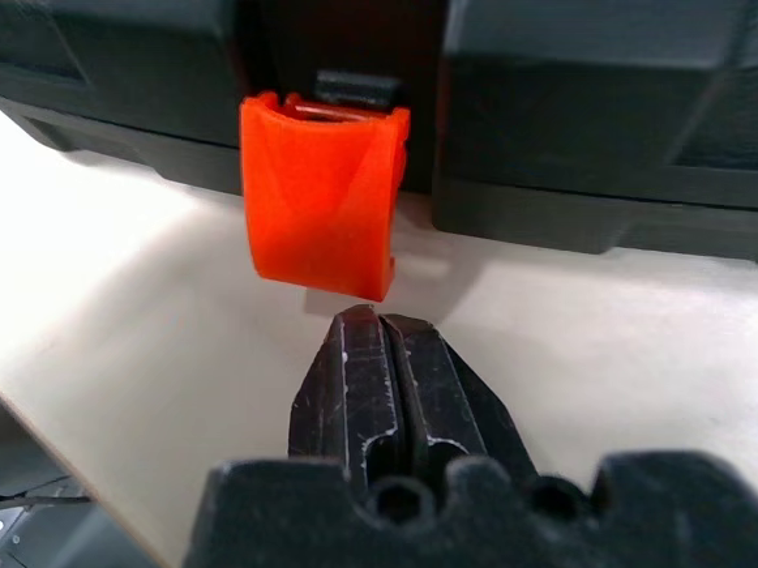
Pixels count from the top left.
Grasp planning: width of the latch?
About 3 centimeters.
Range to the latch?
About 8 centimeters.
